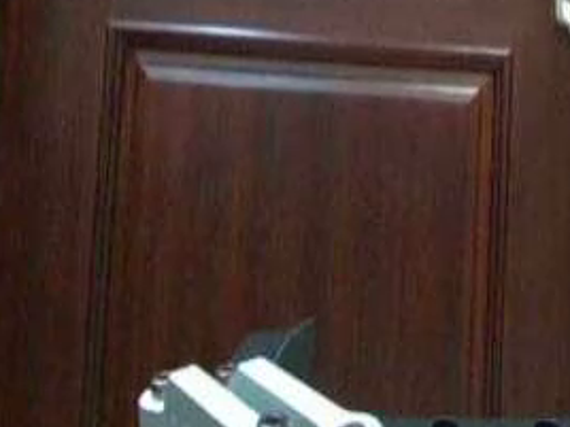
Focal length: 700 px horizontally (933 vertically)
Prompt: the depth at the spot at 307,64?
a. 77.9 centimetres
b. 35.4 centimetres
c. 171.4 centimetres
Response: a

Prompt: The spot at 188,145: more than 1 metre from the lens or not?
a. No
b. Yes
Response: a

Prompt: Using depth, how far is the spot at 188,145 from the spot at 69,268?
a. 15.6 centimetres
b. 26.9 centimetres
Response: a

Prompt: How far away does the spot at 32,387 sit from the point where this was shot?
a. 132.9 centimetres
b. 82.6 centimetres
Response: b

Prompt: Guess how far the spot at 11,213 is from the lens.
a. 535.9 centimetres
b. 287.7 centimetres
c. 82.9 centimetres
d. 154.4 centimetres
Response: c

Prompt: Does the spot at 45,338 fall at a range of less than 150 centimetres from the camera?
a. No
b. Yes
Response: b

